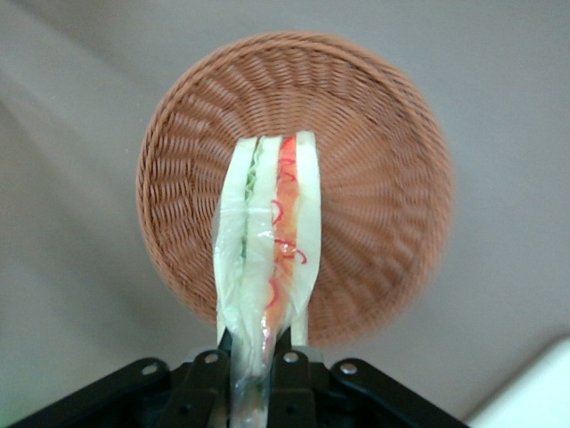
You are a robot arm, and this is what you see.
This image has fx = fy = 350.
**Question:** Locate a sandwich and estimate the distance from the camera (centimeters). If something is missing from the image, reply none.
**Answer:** (267,241), 15cm

